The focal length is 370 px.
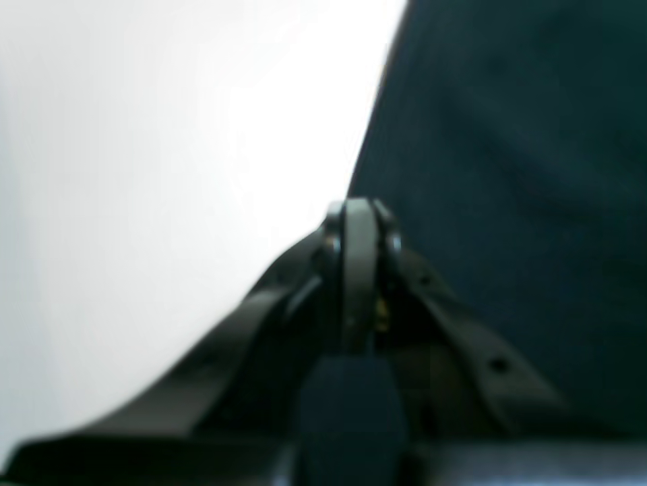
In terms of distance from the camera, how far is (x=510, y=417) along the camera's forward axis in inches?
2.04

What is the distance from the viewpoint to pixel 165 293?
6.22 inches

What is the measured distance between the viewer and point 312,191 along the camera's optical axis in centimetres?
16.6

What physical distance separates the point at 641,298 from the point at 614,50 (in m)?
0.132

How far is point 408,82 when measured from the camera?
173 mm

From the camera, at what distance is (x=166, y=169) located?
161 mm

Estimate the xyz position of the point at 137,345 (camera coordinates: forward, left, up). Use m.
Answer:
(0.156, 0.076, -0.042)

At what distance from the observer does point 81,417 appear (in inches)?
5.98

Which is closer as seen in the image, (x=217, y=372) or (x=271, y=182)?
(x=217, y=372)

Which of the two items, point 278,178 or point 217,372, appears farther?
point 278,178

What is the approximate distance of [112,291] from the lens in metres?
0.156

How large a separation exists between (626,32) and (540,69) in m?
0.059

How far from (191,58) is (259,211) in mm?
73

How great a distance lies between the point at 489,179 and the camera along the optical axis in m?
0.172

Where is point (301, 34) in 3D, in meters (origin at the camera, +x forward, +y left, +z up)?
(0.169, 0.010, 0.095)

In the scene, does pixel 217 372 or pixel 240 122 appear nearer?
pixel 217 372

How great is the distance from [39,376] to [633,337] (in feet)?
0.883

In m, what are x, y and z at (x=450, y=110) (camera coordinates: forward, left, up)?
(0.174, -0.062, 0.064)

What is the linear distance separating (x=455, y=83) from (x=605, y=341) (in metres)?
0.148

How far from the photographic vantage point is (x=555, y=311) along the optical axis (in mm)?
170

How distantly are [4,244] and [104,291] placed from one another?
4.2 centimetres
